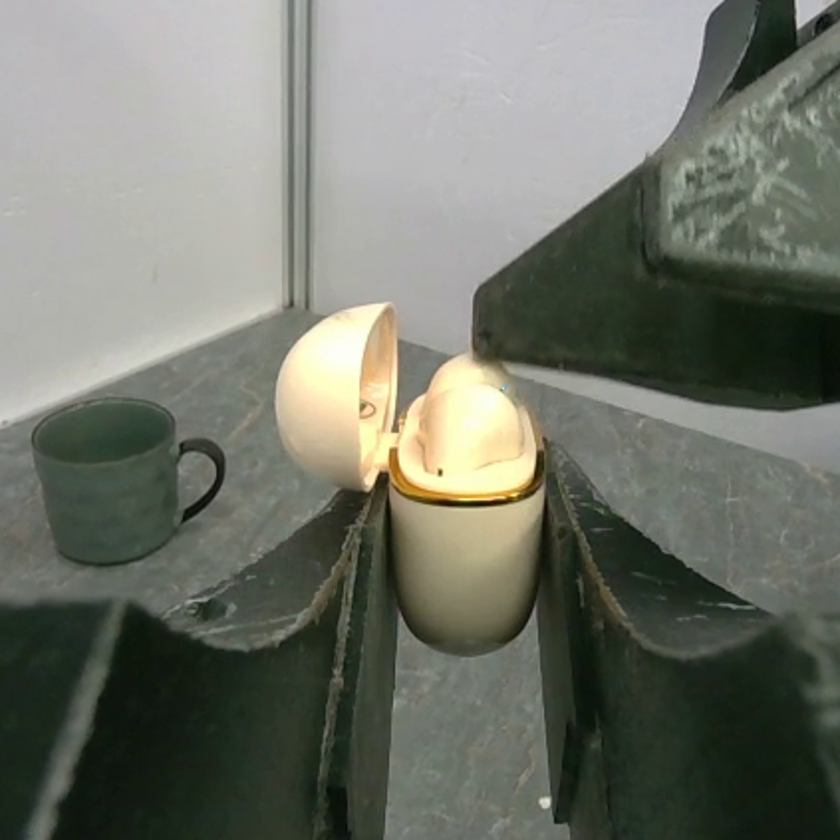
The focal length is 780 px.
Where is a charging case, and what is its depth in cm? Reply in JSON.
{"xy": [463, 457], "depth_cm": 10.8}
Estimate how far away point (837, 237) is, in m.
0.088
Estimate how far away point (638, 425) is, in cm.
79.6
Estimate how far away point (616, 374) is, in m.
0.137
